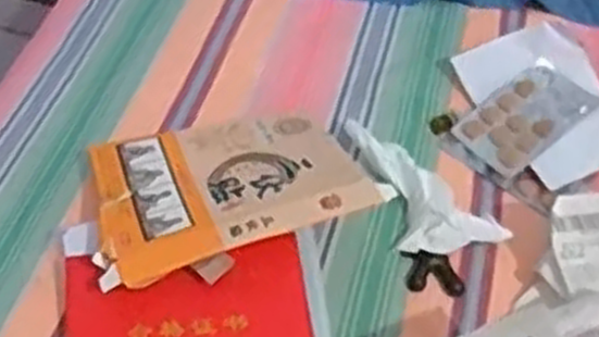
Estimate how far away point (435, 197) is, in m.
0.64
